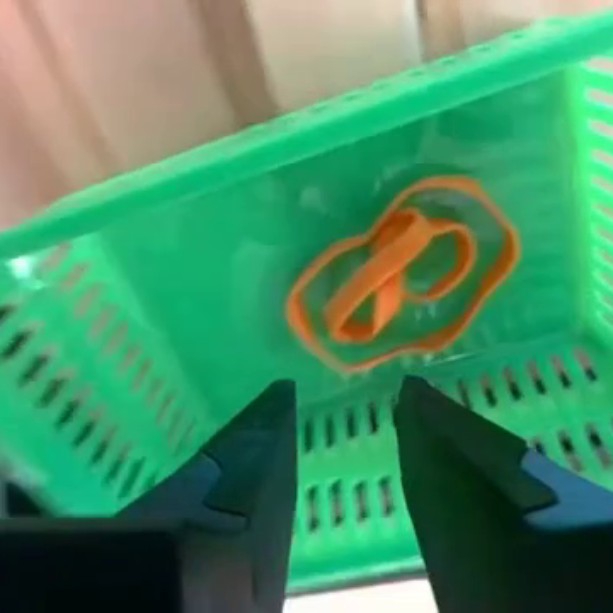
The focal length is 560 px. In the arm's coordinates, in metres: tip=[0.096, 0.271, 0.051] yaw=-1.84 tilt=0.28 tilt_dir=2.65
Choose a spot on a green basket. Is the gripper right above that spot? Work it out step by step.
Green basket: pixel (92, 326)
Going straight down, the gripper lands at: (354, 286)
Offset right in the image ≈ -0.068 m
Offset up in the image ≈ -0.008 m
Image right, in the arm's axes = (cos(yaw), sin(yaw)) = (cos(-1.84), sin(-1.84)) = (-0.266, -0.964)
Image up, in the arm's axes = (-sin(yaw), cos(yaw)) = (0.964, -0.266)
Move = offset right × image right + offset up × image up = -0.068 × (-0.266, -0.964) + (-0.008) × (0.964, -0.266) = (0.010, 0.068) m
Target = tip + move = (0.096, 0.271) + (0.010, 0.068) = (0.106, 0.339) m
Length of the move = √(0.010² + 0.068²) = 0.069 m
Lined up (within 0.02 m)? 0.069 ≥ 0.02, so no
